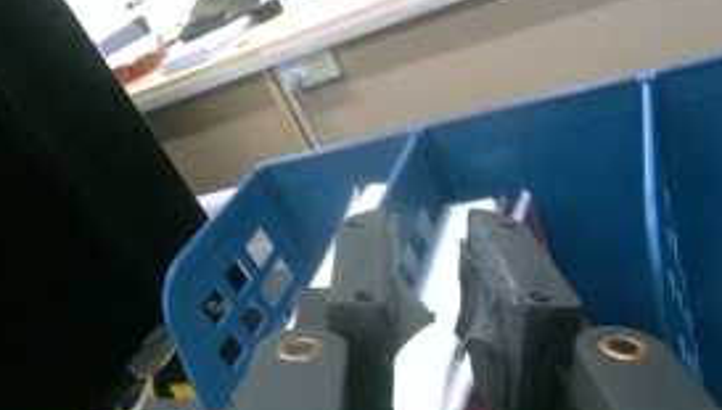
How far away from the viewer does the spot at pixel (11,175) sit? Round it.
around 1.4 meters
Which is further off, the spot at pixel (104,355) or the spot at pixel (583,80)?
the spot at pixel (104,355)
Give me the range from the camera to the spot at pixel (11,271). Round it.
around 1.4 meters
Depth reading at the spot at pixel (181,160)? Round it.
around 1.9 meters
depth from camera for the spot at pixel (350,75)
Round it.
around 1.5 meters
